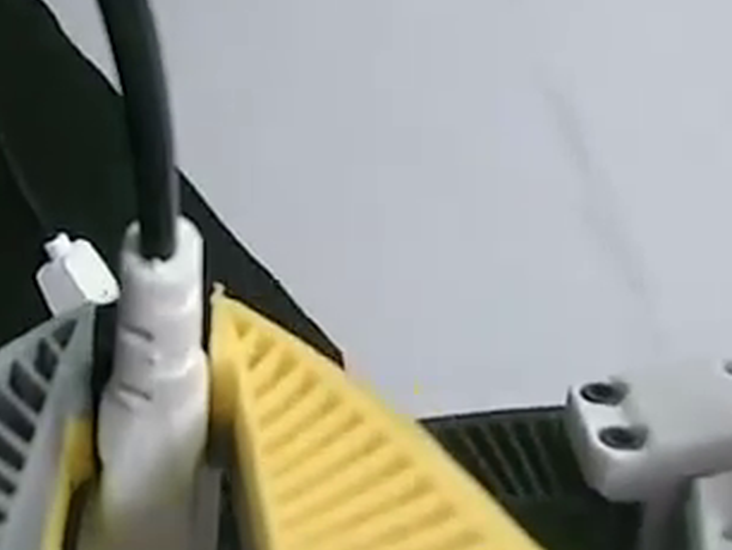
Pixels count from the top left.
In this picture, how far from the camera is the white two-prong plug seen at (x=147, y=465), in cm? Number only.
11.6
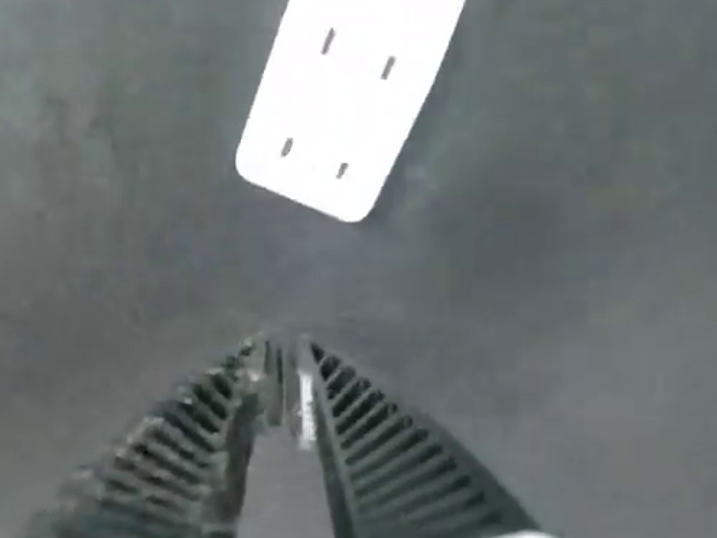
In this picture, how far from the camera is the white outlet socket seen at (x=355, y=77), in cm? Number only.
11.9
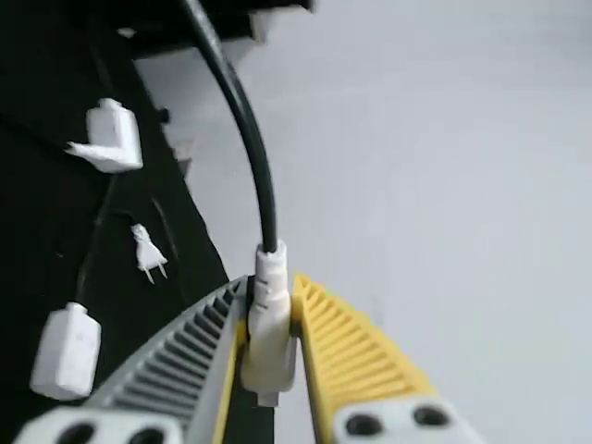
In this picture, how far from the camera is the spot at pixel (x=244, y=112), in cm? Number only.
9.9
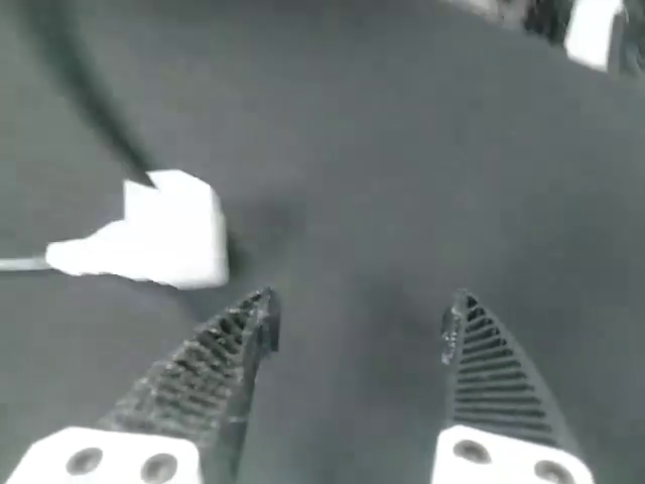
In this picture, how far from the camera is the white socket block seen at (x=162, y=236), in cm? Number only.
16.4
